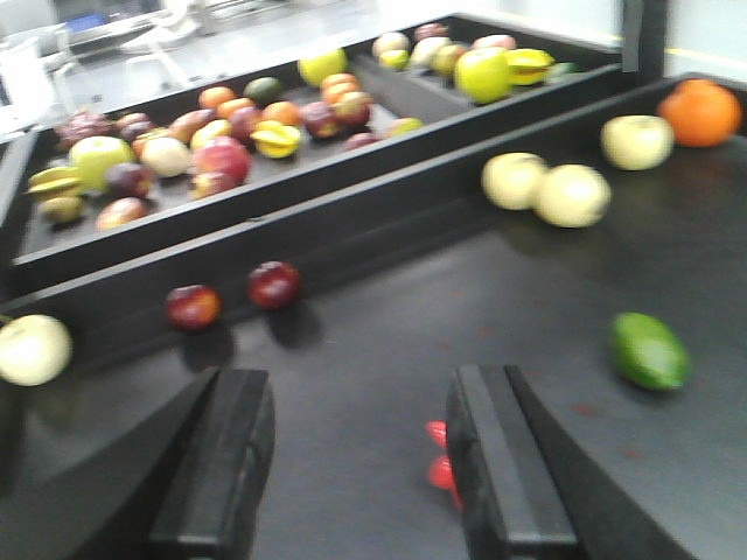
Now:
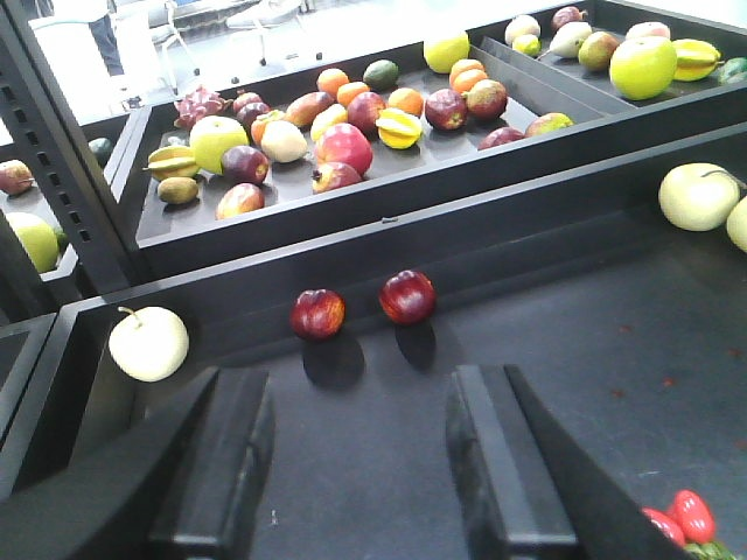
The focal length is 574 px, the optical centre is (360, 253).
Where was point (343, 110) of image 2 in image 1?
[225, 124]
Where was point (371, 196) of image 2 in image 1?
[242, 200]
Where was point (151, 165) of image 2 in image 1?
[34, 187]
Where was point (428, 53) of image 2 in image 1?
[302, 70]
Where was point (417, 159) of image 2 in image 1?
[292, 165]
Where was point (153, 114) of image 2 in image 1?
[39, 140]
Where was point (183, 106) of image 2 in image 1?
[63, 130]
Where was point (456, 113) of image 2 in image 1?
[329, 123]
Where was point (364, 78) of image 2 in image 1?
[245, 95]
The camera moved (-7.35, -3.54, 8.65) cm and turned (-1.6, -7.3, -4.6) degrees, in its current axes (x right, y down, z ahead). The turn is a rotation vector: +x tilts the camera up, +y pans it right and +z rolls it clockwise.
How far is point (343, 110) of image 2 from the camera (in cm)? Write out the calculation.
In image 1: (225, 124)
Lens distortion: small
Corrected for the turn = (225, 124) rotated by (1.6, 7.3, 4.6) degrees = (311, 102)
Parallax in x = 311 - 343 = -32 px
Pixels from centre = 311 - 360 = -49 px
Depth = (focal length × move right - pixels from centre × move ahead) / parallax = (574 × (-7.35) - (-49) × 8.65) / (-32) = (-4218.9 - (-423.85)) / (-32) = -3795.05 / (-32) = 118.6 cm
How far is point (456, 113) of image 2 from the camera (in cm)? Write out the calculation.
In image 1: (329, 123)
Lens distortion: small
Corrected for the turn = (329, 123) rotated by (1.6, 7.3, 4.6) degrees = (413, 107)
Parallax in x = 413 - 456 = -43 px
Pixels from centre = 413 - 360 = 53 px
Depth = (focal length × move right - pixels from centre × move ahead) / parallax = (574 × (-7.35) - 53 × 8.65) / (-43) = (-4218.9 - 458.45) / (-43) = -4677.35 / (-43) = 108.8 cm
